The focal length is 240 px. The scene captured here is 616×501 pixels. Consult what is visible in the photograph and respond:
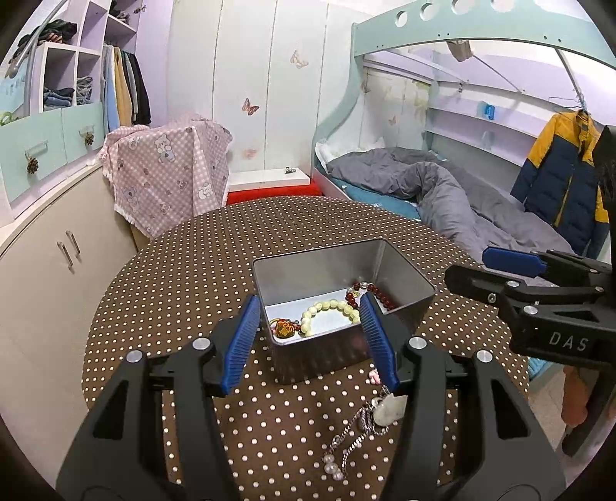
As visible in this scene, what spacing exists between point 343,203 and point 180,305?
35.4 centimetres

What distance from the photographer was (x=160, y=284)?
255mm

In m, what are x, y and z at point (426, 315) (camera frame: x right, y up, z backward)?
(0.135, -0.087, -0.238)

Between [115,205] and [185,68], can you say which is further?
[185,68]

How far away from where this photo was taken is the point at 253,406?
150mm

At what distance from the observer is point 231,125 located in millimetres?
1491

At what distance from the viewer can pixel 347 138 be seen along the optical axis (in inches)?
70.05

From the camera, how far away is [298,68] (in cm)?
139.3

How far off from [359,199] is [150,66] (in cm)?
161.9

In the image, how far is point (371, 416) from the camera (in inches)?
5.71

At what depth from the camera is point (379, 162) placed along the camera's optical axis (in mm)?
1483

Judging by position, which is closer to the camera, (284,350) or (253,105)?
(284,350)

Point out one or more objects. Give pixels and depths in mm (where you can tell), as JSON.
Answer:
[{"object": "silver metal tin", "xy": [404, 281], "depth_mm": 223}, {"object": "dark red bead bracelet", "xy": [376, 291]}, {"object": "cream bead bracelet", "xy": [330, 309]}, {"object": "red-gold charm", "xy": [283, 329], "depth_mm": 208}]

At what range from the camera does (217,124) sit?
4.159 feet

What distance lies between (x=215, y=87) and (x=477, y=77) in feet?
6.634

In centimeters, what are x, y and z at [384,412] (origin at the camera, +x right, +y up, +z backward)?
(5.7, -13.0, -13.6)

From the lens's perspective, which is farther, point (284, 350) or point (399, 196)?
point (399, 196)

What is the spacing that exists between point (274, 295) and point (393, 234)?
0.811 feet
